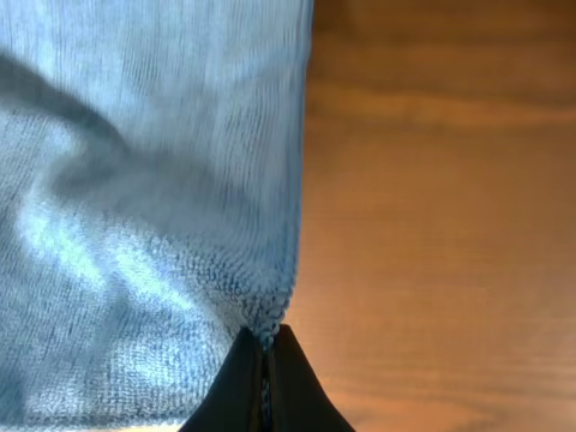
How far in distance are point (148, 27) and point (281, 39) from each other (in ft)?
0.215

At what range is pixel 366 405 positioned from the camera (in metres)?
0.253

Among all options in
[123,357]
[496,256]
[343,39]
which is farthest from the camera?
[496,256]

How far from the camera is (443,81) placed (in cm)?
21.9

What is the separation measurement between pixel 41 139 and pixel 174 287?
0.102m

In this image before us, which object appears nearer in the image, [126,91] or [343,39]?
[126,91]

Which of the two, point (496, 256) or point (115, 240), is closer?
point (115, 240)

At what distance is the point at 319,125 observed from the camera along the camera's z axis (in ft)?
0.720

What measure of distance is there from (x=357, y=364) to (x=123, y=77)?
213 millimetres

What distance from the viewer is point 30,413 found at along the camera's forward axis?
0.586 ft

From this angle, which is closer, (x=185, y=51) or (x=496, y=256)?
(x=185, y=51)

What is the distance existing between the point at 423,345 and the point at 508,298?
0.058 metres

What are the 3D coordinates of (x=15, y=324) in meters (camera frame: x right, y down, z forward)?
(-0.139, 0.056, 0.188)

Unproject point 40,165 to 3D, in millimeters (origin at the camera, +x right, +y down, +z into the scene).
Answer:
(-125, -26, 186)

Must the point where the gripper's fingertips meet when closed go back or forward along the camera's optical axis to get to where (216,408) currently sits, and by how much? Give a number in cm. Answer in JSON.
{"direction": "back", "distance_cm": 3.4}

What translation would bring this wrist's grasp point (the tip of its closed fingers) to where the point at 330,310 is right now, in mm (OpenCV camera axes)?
(33, 23, 145)

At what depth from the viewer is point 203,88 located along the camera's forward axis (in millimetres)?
186

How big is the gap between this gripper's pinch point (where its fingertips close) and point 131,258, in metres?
0.110

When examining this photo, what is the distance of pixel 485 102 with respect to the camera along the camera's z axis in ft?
0.729

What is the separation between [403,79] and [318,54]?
49 mm

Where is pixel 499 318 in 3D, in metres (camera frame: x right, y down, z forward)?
(0.129, 0.063, 0.247)

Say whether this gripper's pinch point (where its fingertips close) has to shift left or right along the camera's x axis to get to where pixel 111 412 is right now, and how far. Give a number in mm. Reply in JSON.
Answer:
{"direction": "left", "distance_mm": 73}

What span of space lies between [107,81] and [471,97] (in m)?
0.193

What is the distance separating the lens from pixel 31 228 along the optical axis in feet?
0.615

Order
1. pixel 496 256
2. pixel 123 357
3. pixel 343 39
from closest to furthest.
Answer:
pixel 123 357 → pixel 343 39 → pixel 496 256

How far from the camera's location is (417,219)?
0.762ft

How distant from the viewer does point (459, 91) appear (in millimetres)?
220
